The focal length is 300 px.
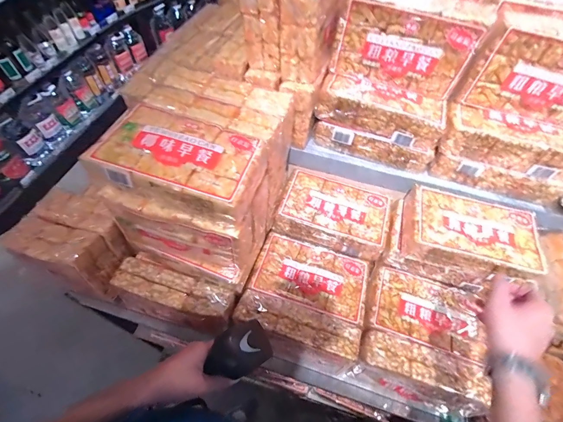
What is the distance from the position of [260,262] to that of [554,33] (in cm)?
61.4

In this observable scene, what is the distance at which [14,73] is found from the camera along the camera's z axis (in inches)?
55.13

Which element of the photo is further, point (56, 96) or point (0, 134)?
point (56, 96)

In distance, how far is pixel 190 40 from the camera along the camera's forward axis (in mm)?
712

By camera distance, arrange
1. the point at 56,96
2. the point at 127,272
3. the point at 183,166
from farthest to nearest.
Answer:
1. the point at 56,96
2. the point at 127,272
3. the point at 183,166

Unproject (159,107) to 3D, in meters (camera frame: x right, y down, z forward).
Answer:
(-0.196, -0.167, 0.481)

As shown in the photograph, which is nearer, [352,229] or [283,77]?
[283,77]

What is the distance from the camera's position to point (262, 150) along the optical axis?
46.1cm

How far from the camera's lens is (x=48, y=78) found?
5.171 ft

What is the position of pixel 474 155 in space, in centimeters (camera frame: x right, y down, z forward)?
(35.7, -10.3, 55.4)

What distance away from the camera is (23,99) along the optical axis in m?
1.465

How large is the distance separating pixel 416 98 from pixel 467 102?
9.3 centimetres

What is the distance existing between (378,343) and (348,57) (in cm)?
52.9

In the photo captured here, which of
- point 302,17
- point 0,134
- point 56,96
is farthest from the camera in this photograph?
point 56,96

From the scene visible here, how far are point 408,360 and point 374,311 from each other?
0.325ft

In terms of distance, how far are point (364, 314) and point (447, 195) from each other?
29.0 centimetres

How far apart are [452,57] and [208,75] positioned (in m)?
0.427

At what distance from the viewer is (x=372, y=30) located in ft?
1.712

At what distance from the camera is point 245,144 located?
0.454m

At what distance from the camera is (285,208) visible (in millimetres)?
627

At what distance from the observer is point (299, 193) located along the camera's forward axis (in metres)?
0.650

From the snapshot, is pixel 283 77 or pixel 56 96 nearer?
pixel 283 77

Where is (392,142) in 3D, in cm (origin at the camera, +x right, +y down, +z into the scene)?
(21.7, -13.3, 58.2)
